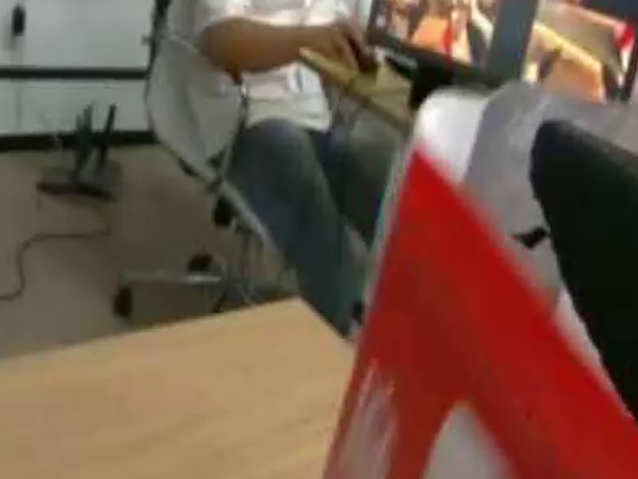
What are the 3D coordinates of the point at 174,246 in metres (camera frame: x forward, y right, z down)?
(2.904, -0.541, 0.019)

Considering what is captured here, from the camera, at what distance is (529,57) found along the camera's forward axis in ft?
4.62

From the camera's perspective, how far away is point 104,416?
650 millimetres

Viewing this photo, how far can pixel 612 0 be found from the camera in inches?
55.19

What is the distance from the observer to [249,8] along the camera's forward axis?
2018 millimetres

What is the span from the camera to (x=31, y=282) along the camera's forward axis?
95.73 inches

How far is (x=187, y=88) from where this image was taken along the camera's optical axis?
2.12 m

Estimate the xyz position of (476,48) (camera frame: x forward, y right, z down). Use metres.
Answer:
(1.407, 0.262, -0.250)

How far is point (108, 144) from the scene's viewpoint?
3.25 meters

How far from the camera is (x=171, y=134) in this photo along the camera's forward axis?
2179 mm

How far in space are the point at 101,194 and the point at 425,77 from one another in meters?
1.81

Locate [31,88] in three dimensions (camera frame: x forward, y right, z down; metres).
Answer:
(3.018, -1.162, -0.457)

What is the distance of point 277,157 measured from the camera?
76.09 inches

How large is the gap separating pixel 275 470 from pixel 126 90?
9.370ft

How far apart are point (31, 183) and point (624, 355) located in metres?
3.04
